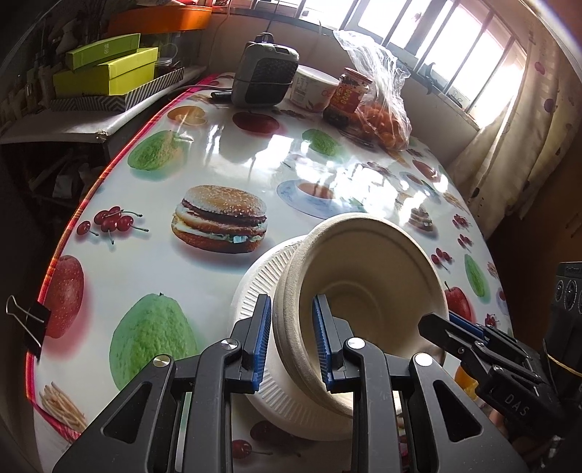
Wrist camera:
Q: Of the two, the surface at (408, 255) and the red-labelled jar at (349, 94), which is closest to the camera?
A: The surface at (408, 255)
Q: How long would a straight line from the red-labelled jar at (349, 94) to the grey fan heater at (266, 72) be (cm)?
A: 17.8 cm
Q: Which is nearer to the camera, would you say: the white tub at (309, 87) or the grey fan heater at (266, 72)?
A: The grey fan heater
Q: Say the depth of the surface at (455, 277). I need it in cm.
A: 28.6 cm
